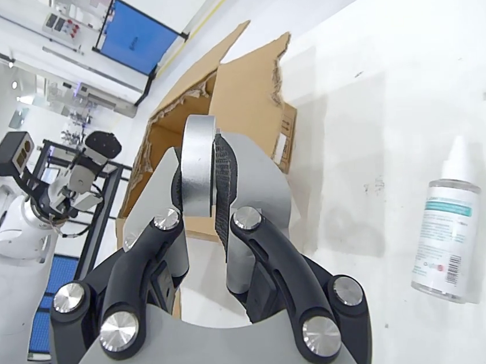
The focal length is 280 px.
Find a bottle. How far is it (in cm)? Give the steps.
Pixel: (444, 254)
Edges: (423, 213), (477, 222)
Apparent size = √((477 - 423)² + (222 - 213)²) = 55 px
Real size ≈ 4.2 cm
Depth = focal length · real size / apparent size = 280 · 4.2 / 55 = 21.4 cm
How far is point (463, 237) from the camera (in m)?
0.207
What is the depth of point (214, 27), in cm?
323.0
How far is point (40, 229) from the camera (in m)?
0.446
